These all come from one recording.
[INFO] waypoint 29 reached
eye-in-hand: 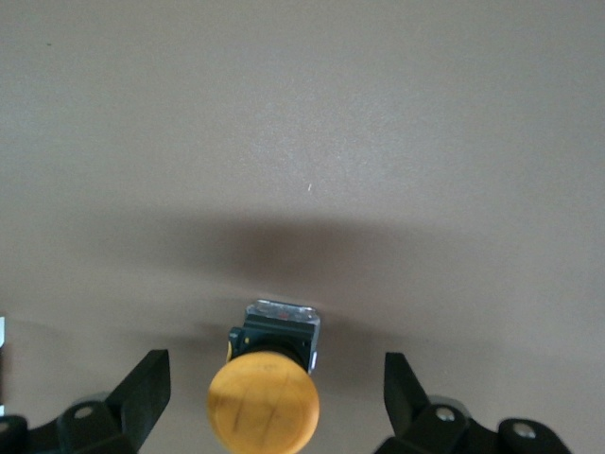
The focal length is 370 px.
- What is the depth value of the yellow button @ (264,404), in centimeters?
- About 12.2 centimetres.
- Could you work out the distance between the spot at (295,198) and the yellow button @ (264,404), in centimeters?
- About 10.4 centimetres.
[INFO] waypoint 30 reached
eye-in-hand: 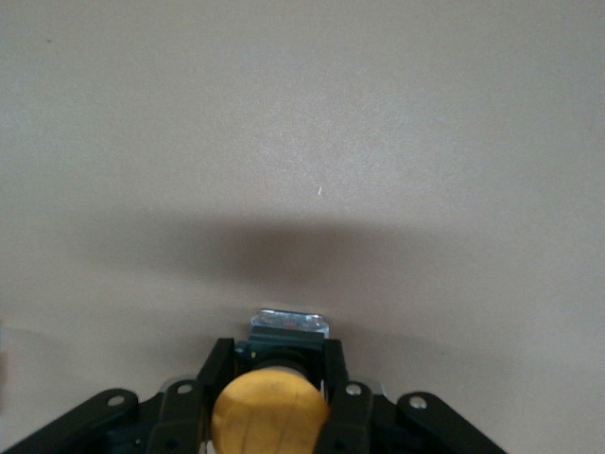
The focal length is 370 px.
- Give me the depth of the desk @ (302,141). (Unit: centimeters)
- About 18.1 centimetres.
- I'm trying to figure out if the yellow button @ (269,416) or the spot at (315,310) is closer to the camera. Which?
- The yellow button @ (269,416).
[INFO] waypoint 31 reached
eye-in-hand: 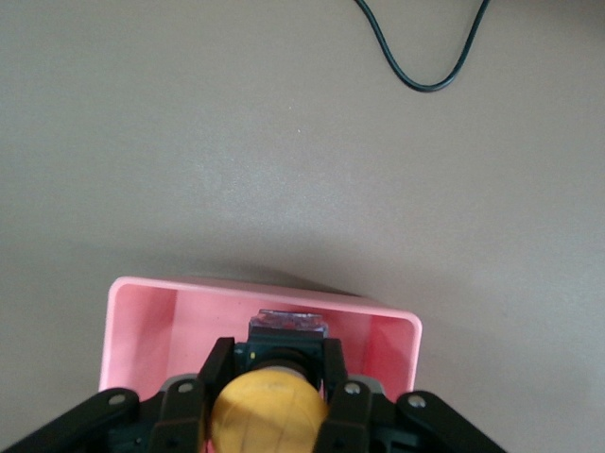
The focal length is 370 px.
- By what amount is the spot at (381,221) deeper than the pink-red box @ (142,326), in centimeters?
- About 4.7 centimetres.
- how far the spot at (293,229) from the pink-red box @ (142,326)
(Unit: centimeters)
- About 10.4 centimetres.
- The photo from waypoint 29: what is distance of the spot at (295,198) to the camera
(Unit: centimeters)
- About 19.3 centimetres.
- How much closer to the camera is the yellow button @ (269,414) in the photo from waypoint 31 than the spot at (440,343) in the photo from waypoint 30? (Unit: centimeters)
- 7.5 centimetres.
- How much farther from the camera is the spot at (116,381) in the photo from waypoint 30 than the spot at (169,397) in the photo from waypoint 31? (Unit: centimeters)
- 8.4 centimetres.
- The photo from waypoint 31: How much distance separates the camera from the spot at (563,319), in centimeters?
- About 24.0 centimetres.
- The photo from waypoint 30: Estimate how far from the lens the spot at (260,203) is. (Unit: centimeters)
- About 18.4 centimetres.
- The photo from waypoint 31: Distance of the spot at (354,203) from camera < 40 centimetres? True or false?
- True.
